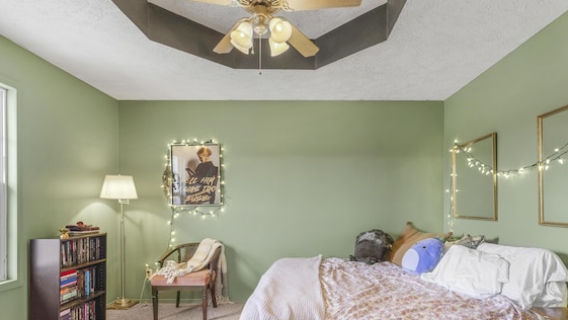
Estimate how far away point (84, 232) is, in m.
2.930
